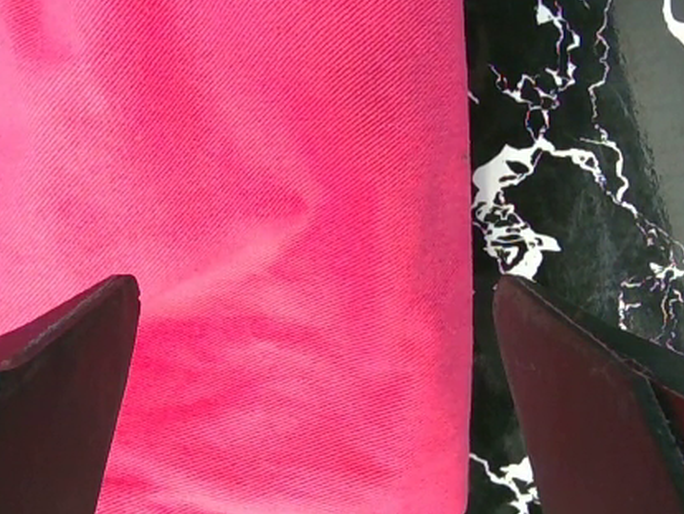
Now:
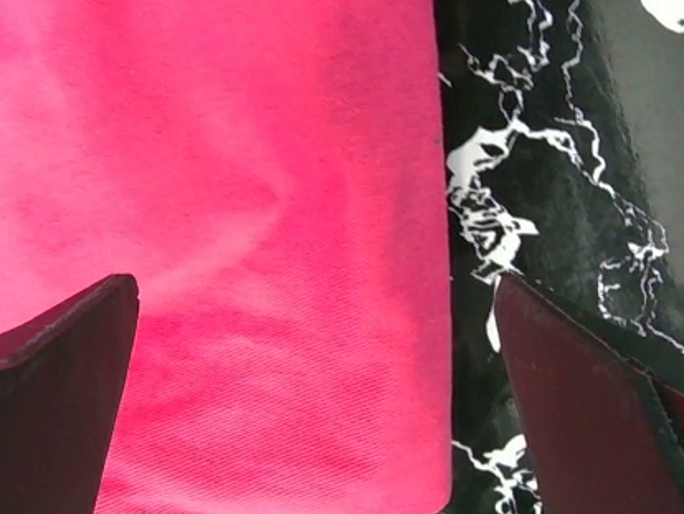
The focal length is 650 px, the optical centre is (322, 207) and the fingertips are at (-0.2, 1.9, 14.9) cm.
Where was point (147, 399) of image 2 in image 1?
[173, 399]
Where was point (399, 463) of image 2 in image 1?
[417, 471]
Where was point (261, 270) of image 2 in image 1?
[288, 277]
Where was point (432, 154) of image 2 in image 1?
[459, 169]
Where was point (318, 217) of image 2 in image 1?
[346, 227]
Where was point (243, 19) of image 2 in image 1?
[281, 33]
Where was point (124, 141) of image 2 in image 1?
[161, 147]
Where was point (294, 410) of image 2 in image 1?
[316, 415]
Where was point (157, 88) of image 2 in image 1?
[195, 97]
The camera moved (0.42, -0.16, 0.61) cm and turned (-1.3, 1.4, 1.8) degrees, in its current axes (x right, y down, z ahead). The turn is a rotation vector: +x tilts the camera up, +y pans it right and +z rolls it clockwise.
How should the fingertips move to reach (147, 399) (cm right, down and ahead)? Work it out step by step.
In image 1: (173, 399)
Lens distortion: small
With the camera's turn undone = (173, 399) rotated by (1.3, -1.4, -1.8) degrees = (163, 389)
Shift in x = 163 - 147 = 16 px
Pixels from centre = 163 - 322 = -159 px
Depth = (focal length * move right - pixels from centre * move ahead) / shift = (650 * 0.42 - (-159) * 0.61) / 16 = (273 - (-96.99)) / 16 = 369.99 / 16 = 23.1 cm
Right of the camera = (x - centre x) * depth / focal length = (147 - 322) * 23.1 / 650 = -6.2 cm
Down from the camera = (y - centre y) * depth / focal length = (399 - 207) * 23.1 / 650 = 6.8 cm
Offset = (right, down, depth) - fingertips = (-6.2, 6.8, 23.1) - (-0.2, 1.9, 14.9) = (-6.0, 4.9, 8.2) cm
Between the fingers? no
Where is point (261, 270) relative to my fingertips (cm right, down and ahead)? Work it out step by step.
In image 1: (288, 277)
Lens distortion: small
With the camera's turn undone = (288, 277) rotated by (1.3, -1.4, -1.8) degrees = (274, 263)
Shift in x = 274 - 261 = 13 px
Pixels from centre = 274 - 322 = -48 px
Depth = (focal length * move right - pixels from centre * move ahead) / shift = (650 * 0.42 - (-48) * 0.61) / 13 = (273 - (-29.28)) / 13 = 302.28 / 13 = 23.3 cm
Right of the camera = (x - centre x) * depth / focal length = (261 - 322) * 23.3 / 650 = -2.2 cm
Down from the camera = (y - centre y) * depth / focal length = (270 - 207) * 23.3 / 650 = 2.3 cm
Offset = (right, down, depth) - fingertips = (-2.2, 2.3, 23.3) - (-0.2, 1.9, 14.9) = (-2.0, 0.4, 8.4) cm
Between the fingers? no
